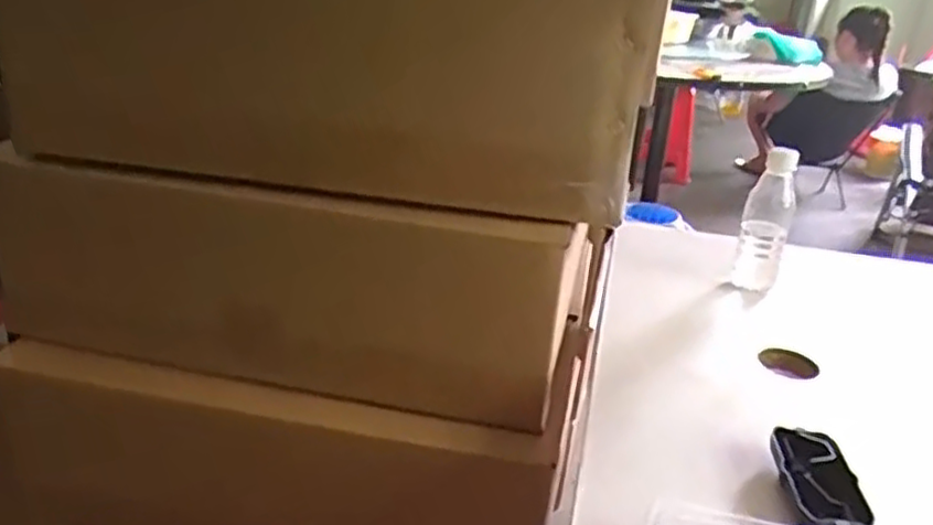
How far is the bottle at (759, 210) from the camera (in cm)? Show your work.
Opposite edges: (786, 147), (744, 290)
Real size ≈ 16.9 cm
Size in pixels = √((786 − 744)² + (290 − 147)²) = 149 px
Focal length ≈ 760 px
Depth = focal length × real size ÷ size in pixels = 760 × 16.9 ÷ 149 = 86.2 cm
